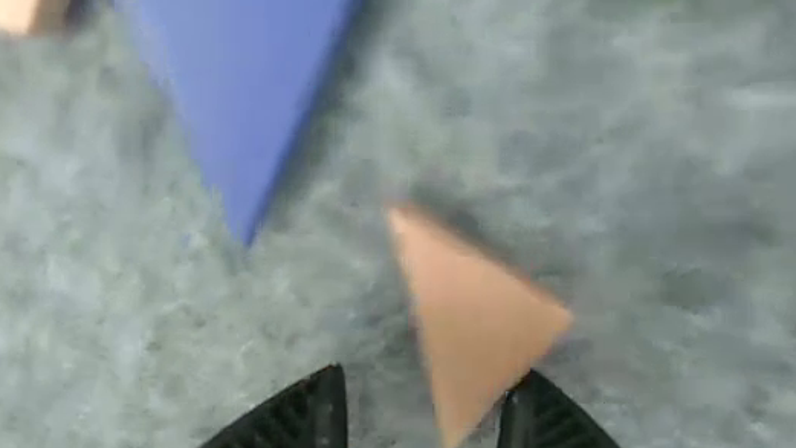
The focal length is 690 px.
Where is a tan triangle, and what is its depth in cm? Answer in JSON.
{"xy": [491, 323], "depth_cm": 11.7}
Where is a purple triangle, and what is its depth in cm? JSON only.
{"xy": [236, 2], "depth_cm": 9.9}
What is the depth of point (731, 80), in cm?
10.6
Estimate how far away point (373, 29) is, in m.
0.10
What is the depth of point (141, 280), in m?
0.12
